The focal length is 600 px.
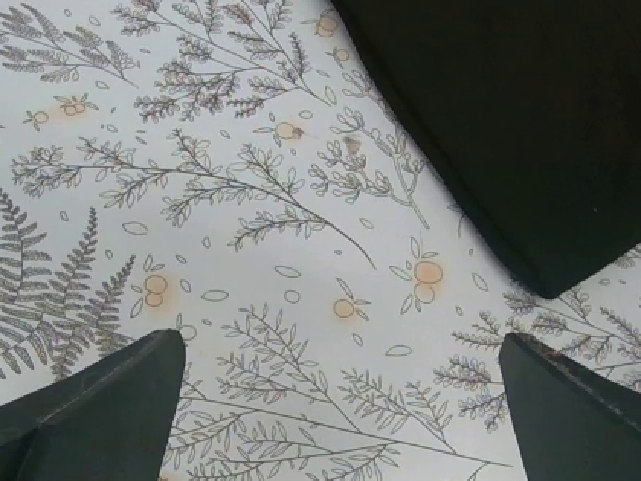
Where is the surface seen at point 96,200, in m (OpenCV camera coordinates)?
(-0.095, -0.017, 0.260)

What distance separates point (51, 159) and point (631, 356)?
27.2cm

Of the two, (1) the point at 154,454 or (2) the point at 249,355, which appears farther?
(2) the point at 249,355

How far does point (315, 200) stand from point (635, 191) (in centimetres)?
14.8

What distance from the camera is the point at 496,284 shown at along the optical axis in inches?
10.55

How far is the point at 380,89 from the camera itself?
0.979 ft

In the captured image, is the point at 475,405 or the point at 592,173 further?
the point at 592,173

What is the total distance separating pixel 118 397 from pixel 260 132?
0.191m

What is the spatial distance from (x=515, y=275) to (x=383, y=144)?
87 millimetres

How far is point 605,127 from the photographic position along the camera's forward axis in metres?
0.282

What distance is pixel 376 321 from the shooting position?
0.835 feet

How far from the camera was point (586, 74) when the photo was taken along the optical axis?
0.969 ft

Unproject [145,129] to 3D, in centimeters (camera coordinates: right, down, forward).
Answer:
(-7.9, -5.0, 27.7)

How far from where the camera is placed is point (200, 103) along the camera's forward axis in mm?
286

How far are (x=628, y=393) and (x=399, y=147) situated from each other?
0.204 m

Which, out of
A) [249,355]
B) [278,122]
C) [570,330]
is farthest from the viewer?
[278,122]

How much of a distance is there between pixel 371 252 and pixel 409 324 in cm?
3.6

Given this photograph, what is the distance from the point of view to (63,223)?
10.03 inches

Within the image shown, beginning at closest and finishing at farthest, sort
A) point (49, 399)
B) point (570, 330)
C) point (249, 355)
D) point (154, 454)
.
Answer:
point (49, 399) < point (154, 454) < point (249, 355) < point (570, 330)

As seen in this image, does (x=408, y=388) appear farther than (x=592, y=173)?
No

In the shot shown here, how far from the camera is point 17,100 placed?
10.82 inches

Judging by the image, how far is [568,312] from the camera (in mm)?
267

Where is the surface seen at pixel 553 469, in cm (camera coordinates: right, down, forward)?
(4.5, 4.4, 11.1)
